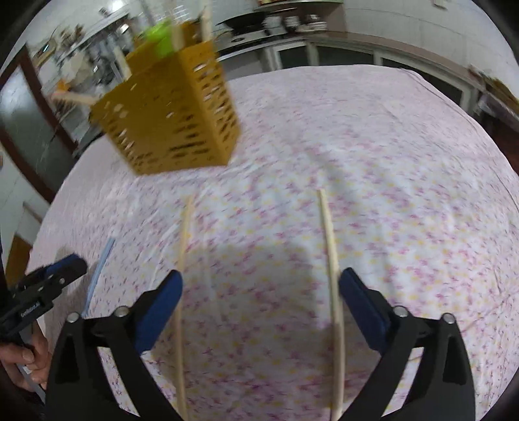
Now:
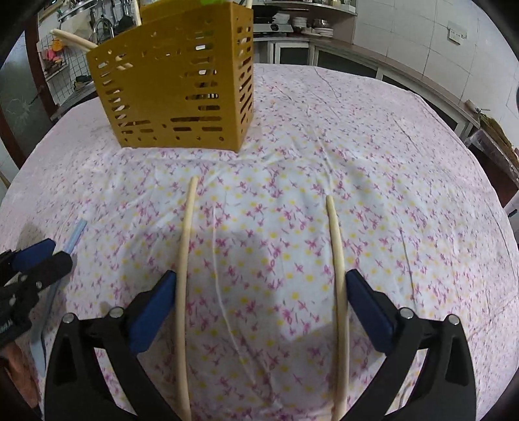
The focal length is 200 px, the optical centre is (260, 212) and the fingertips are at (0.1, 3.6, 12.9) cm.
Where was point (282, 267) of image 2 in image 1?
[255, 257]
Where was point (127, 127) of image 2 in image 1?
[137, 160]
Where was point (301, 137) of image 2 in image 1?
[280, 142]
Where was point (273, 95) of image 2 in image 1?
[259, 107]
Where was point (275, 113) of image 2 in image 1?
[259, 124]
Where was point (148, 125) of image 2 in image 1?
[152, 156]
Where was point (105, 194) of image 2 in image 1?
[127, 216]
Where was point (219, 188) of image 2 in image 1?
[210, 199]
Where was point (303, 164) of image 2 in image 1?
[279, 167]
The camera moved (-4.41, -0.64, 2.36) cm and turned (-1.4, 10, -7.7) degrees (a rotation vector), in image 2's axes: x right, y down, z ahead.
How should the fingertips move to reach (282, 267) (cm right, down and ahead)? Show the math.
Match in image 1: (255, 257)
Lens distortion: small
With the camera's turn undone = (255, 257) rotated by (1.4, -10, 7.7) degrees = (214, 249)
Disparity in x = 214 - 282 = -68 px
Pixels from centre = 214 - 260 = -46 px
Depth = (focal length * move right - pixels from centre * move ahead) / disparity = (200 * (-4.41) - (-46) * 2.36) / (-68) = (-882 - (-108.56)) / (-68) = -773.44 / (-68) = 11.4 cm
Right of the camera = (x - centre x) * depth / focal length = (282 - 260) * 11.4 / 200 = 1.3 cm
Down from the camera = (y - centre y) * depth / focal length = (267 - 212) * 11.4 / 200 = 3.1 cm
Offset = (right, down, depth) - fingertips = (1.3, 3.1, 11.4) - (0.1, 3.6, 12.9) = (1.2, -0.5, -1.5) cm
If I closed now, would that point be between the fingertips? yes
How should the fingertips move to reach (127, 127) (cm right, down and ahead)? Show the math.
Match in image 1: (137, 160)
Lens distortion: too large to triangulate
Estimated depth ~ 16.2 cm
Right of the camera ~ -14.0 cm
Down from the camera ~ -9.0 cm
Offset = (right, down, depth) - fingertips = (-14.0, -9.0, 16.2) - (0.1, 3.6, 12.9) = (-14.1, -12.6, 3.3) cm
If I closed now, would that point be between the fingertips? no
